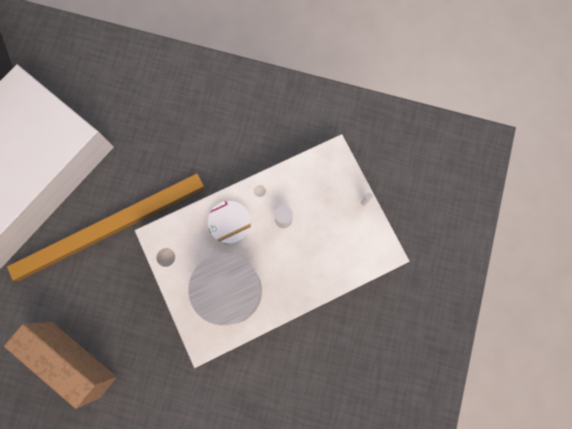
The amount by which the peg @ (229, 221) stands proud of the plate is 0.6 cm.
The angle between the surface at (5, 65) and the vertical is 0°.
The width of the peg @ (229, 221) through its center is 3.0 cm.
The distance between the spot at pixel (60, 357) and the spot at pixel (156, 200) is 12.5 cm.
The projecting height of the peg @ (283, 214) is 2.0 cm.
